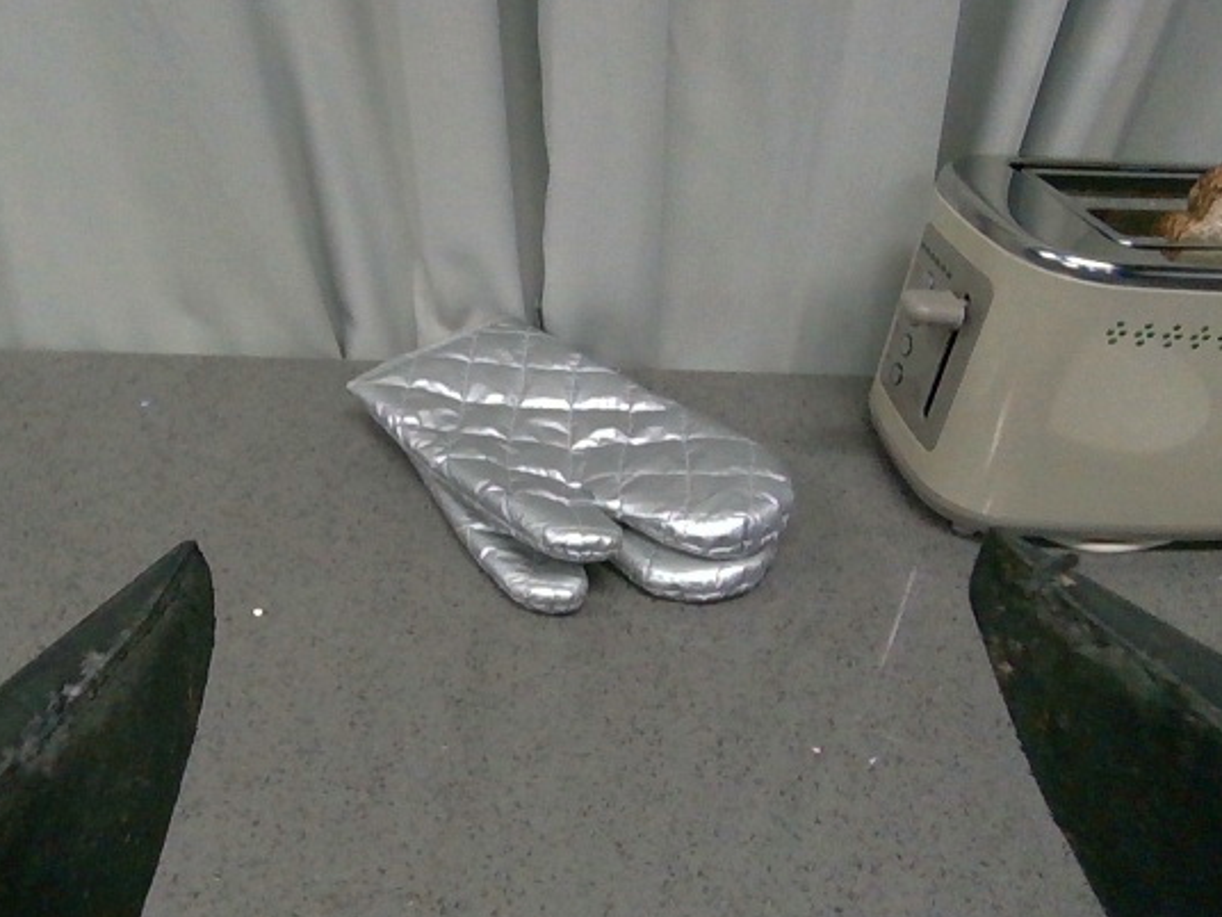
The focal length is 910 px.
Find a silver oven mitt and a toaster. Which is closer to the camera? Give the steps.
Silver oven mitt: pixel (539, 439), depth: about 55.4 cm
Toaster: pixel (1047, 398), depth: about 46.7 cm
Comparison: 46.7 < 55.4
Answer: toaster
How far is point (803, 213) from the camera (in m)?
0.62
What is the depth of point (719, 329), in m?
0.68
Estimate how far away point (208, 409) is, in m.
0.63
